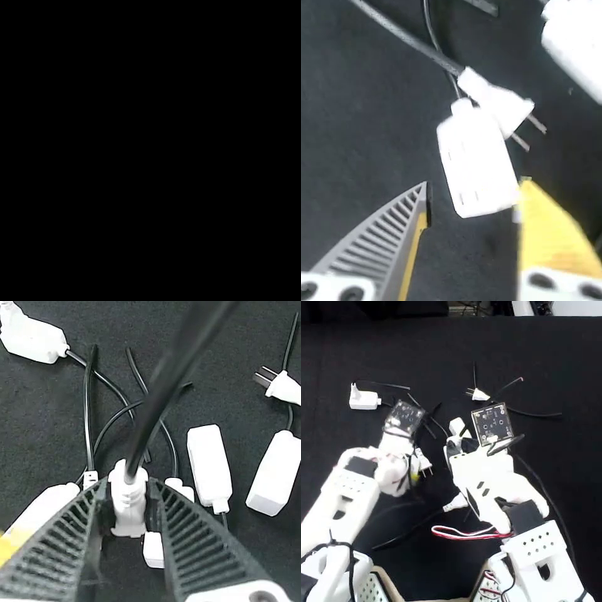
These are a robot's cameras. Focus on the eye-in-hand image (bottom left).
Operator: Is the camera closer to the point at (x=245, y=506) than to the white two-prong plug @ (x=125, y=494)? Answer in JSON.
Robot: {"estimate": false}
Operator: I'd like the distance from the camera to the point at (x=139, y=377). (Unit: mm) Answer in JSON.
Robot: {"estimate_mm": 286}
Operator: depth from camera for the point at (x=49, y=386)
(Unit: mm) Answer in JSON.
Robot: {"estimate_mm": 291}
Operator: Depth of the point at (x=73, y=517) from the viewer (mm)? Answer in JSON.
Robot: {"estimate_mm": 111}
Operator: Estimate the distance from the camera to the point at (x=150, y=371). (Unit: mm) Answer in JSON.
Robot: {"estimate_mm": 289}
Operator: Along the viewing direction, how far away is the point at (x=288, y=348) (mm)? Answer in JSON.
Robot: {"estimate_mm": 285}
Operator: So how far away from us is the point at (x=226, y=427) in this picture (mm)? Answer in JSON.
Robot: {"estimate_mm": 260}
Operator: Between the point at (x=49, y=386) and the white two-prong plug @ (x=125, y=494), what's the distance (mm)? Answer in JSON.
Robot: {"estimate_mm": 196}
